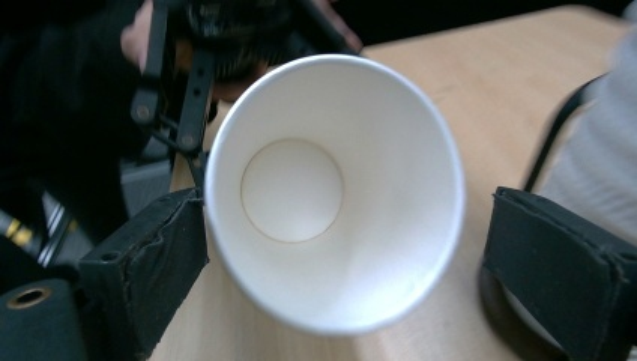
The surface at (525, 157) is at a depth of 28.3 centimeters.
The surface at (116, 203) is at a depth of 44.5 centimeters.
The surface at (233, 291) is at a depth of 22.5 centimeters.
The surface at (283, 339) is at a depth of 19.8 centimeters.
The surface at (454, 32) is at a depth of 48.2 centimeters.
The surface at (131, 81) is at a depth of 24.5 centimeters.
